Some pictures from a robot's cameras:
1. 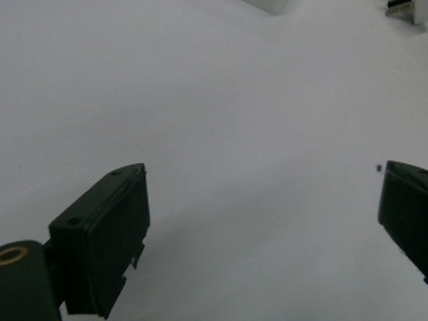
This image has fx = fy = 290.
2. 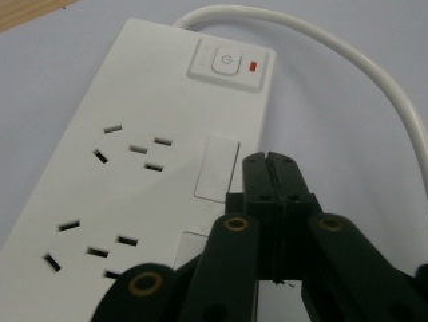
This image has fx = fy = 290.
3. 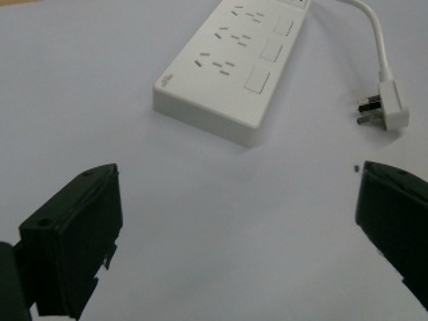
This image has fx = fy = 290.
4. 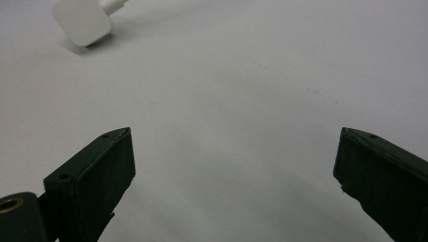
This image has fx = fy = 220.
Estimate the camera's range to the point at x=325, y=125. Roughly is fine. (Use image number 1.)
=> 17 cm
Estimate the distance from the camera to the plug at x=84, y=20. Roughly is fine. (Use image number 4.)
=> 18 cm
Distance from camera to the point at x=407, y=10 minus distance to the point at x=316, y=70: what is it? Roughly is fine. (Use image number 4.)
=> 4 cm
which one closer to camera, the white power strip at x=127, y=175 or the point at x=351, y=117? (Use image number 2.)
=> the white power strip at x=127, y=175
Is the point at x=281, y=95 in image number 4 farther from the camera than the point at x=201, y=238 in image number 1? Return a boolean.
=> true
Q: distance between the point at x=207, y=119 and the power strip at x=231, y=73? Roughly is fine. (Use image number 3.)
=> 5 cm
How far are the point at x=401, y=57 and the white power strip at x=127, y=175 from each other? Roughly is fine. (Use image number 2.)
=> 19 cm
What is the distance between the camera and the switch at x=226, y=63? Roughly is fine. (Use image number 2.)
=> 15 cm
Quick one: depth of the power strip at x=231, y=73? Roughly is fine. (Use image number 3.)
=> 24 cm
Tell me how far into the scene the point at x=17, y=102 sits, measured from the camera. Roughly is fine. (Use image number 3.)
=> 23 cm
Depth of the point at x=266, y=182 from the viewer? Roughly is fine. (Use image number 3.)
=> 21 cm
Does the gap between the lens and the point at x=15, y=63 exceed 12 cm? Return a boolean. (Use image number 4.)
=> true
